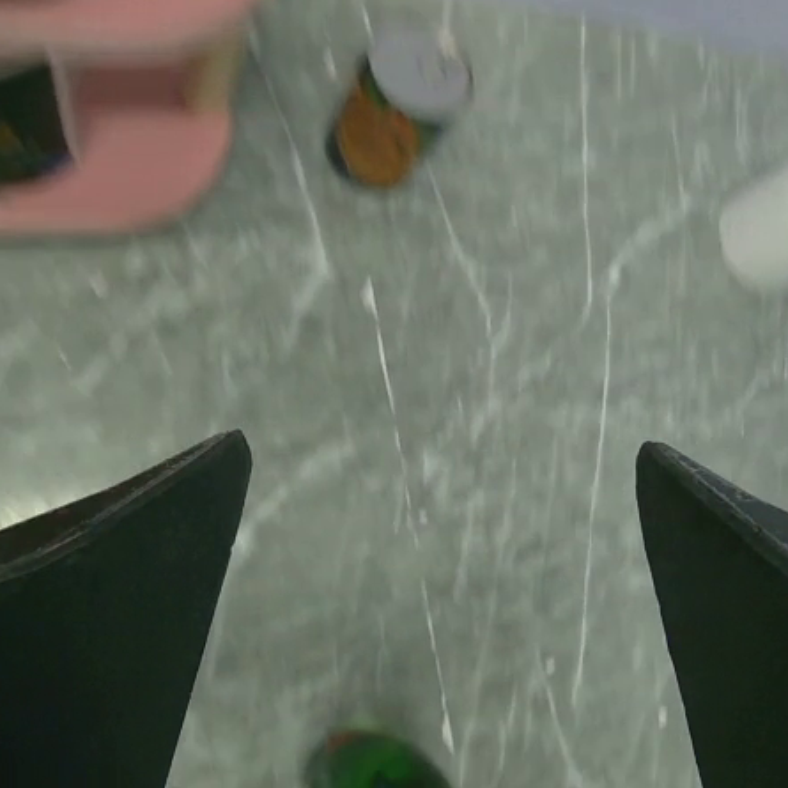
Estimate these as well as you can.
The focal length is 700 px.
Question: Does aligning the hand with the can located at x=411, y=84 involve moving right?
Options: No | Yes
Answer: No

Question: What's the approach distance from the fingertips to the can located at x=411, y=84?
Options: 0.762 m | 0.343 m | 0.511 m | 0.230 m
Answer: 0.343 m

